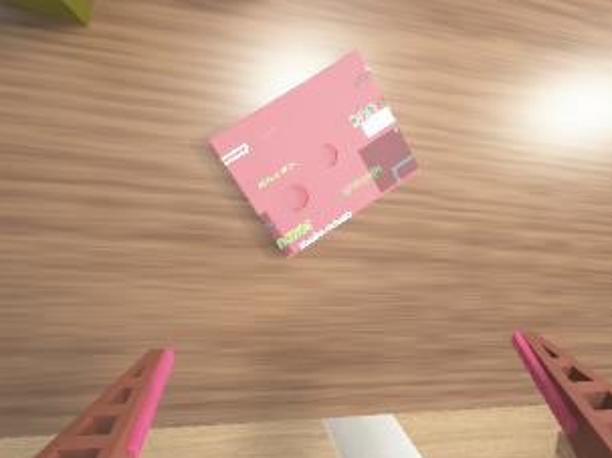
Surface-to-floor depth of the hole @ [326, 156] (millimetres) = 3 millimetres
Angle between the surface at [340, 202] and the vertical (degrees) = 90 deg
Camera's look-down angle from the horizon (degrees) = 75 deg
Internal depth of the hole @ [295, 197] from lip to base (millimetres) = 5 millimetres
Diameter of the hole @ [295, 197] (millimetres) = 19 millimetres
